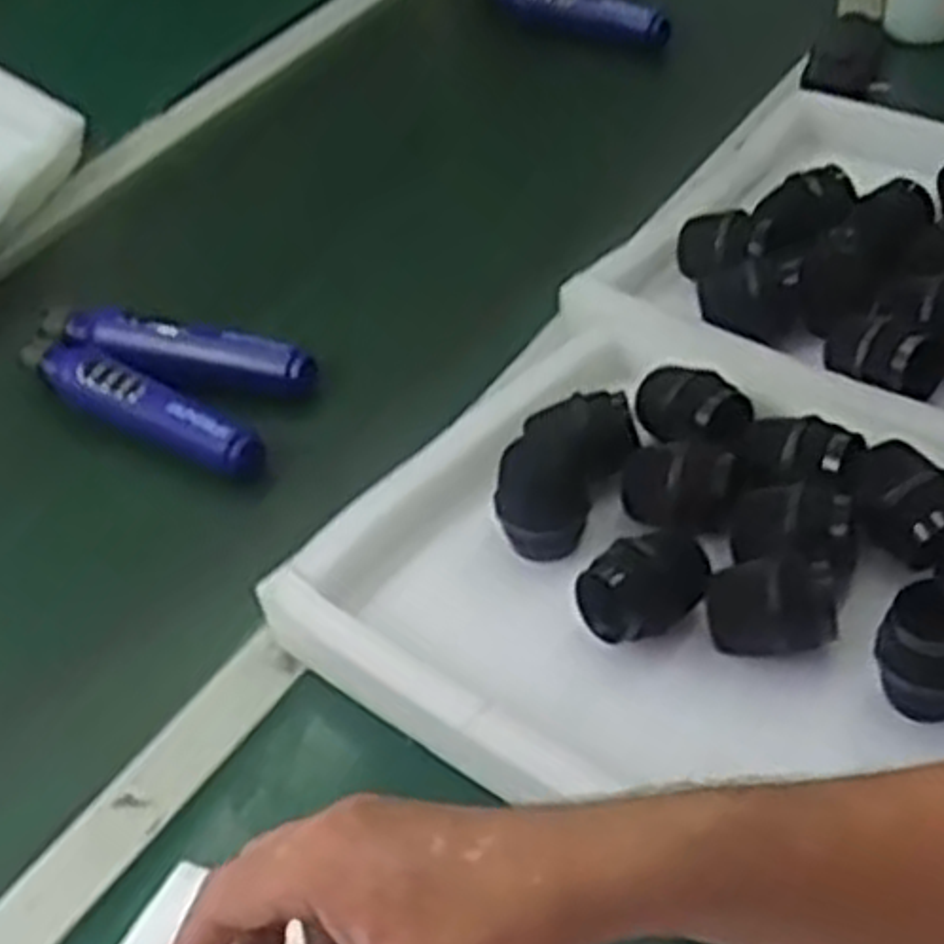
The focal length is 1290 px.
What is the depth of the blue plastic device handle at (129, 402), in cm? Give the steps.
Opposite edges: (26, 350), (264, 468)
Actual size ≈ 16.3 cm
Size in pixels = √((264 - 26)² + (468 - 350)²) = 266 px
Depth = focal length × actual size / size in pixels = 1290 × 16.3 / 266 = 79.0 cm
